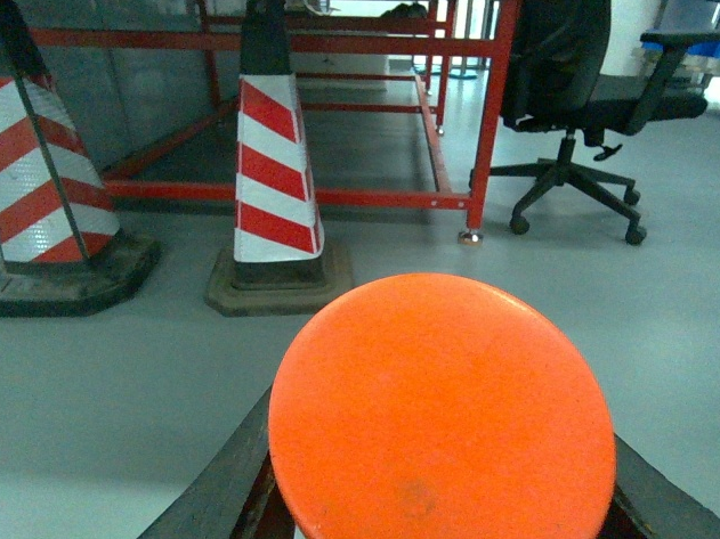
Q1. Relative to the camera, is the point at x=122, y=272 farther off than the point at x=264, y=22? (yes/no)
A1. Yes

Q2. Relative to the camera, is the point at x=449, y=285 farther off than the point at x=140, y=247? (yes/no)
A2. No

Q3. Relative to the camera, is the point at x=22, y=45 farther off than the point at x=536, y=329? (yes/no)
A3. Yes

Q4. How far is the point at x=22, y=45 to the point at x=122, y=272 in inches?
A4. Around 20.2 inches

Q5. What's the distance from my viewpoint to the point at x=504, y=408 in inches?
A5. Around 2.4 inches

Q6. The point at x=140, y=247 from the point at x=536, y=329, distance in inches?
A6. Around 52.9 inches

